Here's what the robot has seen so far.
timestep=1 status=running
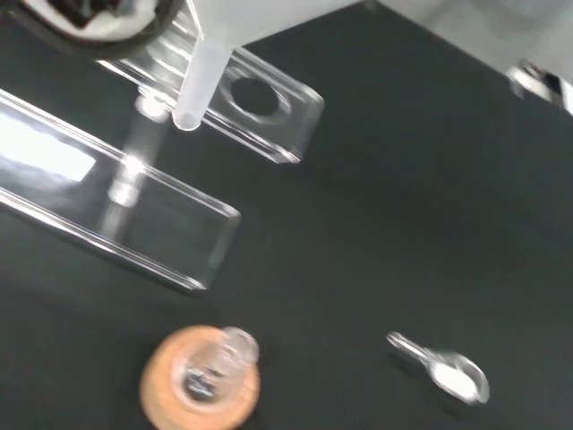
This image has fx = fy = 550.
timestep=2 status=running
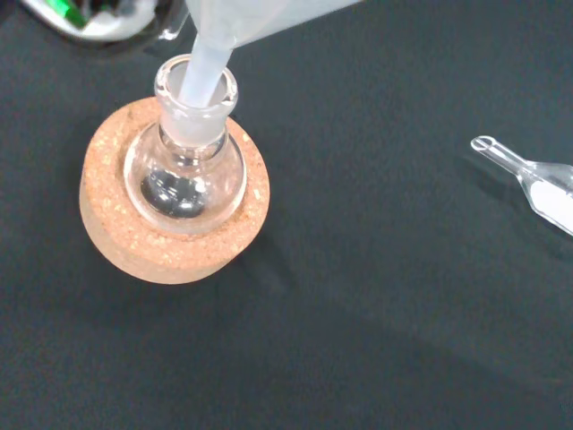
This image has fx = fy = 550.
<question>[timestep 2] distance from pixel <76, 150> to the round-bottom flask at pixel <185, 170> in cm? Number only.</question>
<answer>6.7</answer>
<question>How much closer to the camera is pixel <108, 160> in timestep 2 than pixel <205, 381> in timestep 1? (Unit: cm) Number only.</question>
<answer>16.7</answer>
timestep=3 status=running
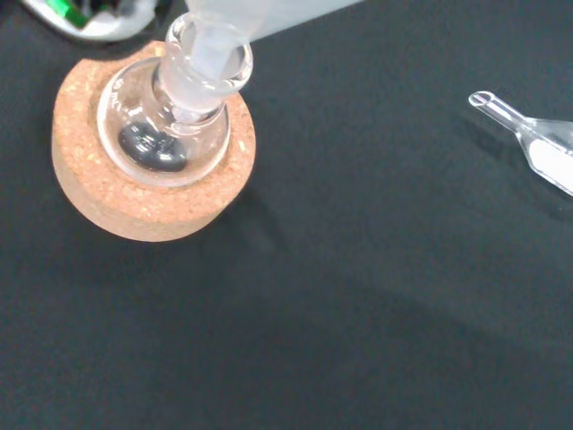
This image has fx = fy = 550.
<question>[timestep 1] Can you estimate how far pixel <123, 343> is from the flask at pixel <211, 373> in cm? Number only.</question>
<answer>8.2</answer>
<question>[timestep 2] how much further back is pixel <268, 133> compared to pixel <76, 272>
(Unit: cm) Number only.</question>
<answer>6.1</answer>
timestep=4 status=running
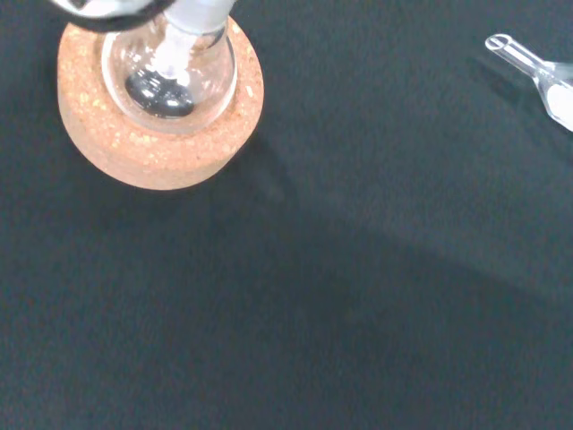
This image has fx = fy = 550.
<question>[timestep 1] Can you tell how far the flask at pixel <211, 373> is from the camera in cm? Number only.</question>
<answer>38.0</answer>
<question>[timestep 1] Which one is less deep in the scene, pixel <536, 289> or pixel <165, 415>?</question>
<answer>pixel <165, 415></answer>
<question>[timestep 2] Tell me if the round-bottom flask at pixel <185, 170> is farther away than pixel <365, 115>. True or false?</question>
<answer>false</answer>
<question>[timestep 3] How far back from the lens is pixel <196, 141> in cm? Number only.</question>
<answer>20.7</answer>
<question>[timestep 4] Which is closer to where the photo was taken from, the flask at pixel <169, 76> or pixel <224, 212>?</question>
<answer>flask at pixel <169, 76></answer>
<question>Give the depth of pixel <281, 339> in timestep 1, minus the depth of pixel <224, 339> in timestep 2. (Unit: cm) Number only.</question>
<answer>23.1</answer>
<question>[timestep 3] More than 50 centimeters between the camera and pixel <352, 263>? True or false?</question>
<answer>false</answer>
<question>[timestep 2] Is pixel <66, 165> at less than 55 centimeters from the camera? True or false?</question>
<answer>true</answer>
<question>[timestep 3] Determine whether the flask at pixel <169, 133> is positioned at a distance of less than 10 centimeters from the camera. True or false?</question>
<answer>false</answer>
